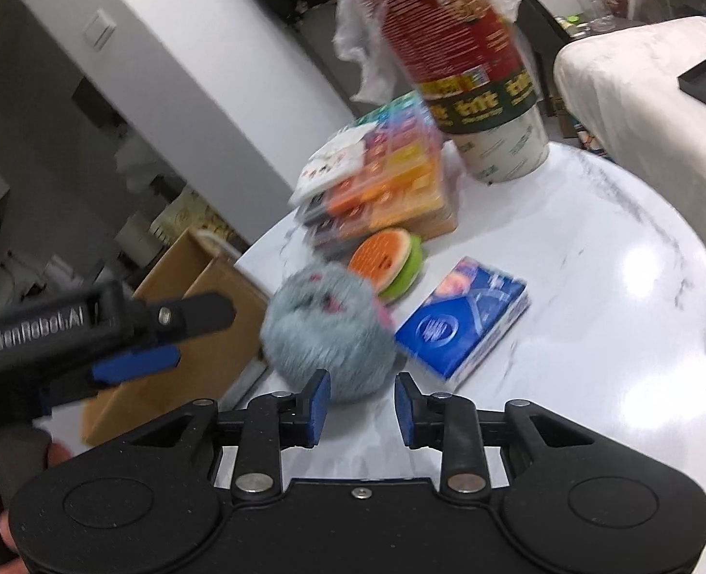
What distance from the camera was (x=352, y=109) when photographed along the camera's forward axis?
166.1cm

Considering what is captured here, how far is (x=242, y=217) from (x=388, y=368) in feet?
3.08

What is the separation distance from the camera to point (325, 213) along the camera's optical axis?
1.004 feet

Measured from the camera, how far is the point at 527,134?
9.79 inches

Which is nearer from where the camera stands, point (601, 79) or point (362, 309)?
point (362, 309)

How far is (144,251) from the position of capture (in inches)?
66.81

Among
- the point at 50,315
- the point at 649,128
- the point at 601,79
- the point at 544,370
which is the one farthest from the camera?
the point at 601,79

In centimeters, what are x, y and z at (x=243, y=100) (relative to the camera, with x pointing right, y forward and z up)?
(-30.7, 88.3, 51.9)

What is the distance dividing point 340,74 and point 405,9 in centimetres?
157.9

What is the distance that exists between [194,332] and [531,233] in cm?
21.9

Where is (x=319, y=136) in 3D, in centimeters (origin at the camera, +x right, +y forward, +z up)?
(-12.5, 124.0, 55.1)

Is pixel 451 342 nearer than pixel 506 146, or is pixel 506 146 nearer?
pixel 451 342

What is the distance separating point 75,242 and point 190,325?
2.33 metres

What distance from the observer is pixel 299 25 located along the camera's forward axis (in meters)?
1.32

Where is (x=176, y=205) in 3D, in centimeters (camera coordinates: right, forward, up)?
(-57.9, 106.6, 26.6)

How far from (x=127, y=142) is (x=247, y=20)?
0.63 m

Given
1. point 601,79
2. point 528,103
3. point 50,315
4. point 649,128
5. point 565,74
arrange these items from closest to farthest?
point 50,315 → point 528,103 → point 649,128 → point 601,79 → point 565,74

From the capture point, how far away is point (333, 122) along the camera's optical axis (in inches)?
55.65

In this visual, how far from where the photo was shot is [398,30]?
0.21 metres

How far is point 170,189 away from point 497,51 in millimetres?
2328

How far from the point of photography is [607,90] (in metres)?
0.67

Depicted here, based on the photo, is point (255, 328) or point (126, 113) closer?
point (255, 328)

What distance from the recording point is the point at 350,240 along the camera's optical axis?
0.982 feet
